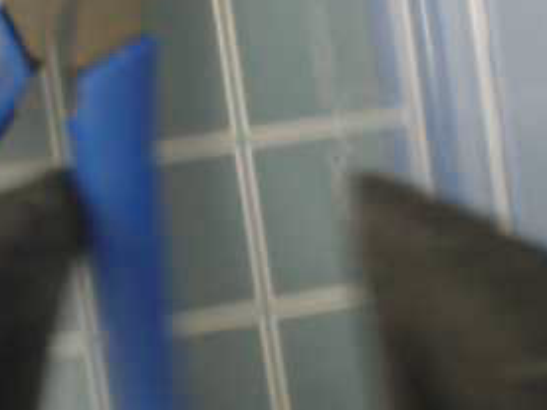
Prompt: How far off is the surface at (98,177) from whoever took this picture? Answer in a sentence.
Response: The range from the camera to the surface at (98,177) is 14.7 centimetres.

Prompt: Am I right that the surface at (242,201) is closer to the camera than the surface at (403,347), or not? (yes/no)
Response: No.

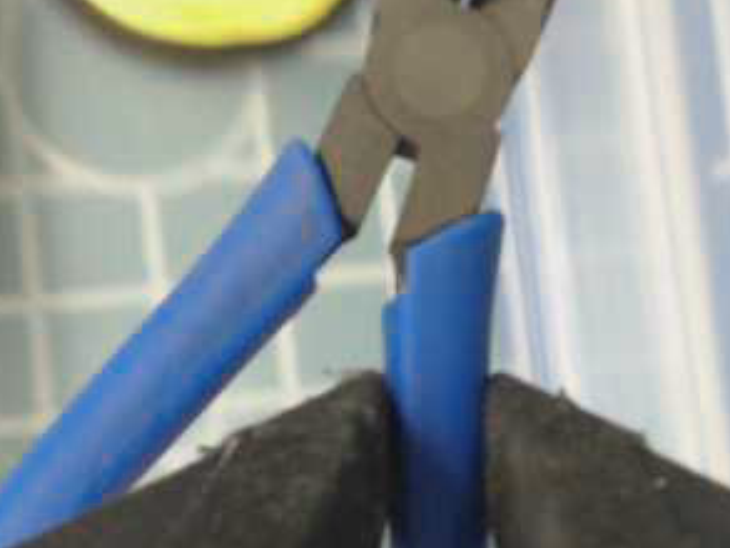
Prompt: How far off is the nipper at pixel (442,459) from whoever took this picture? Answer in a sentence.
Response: The range from the camera to the nipper at pixel (442,459) is 14.0 centimetres.

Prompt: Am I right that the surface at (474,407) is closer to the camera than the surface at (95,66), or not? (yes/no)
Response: Yes.

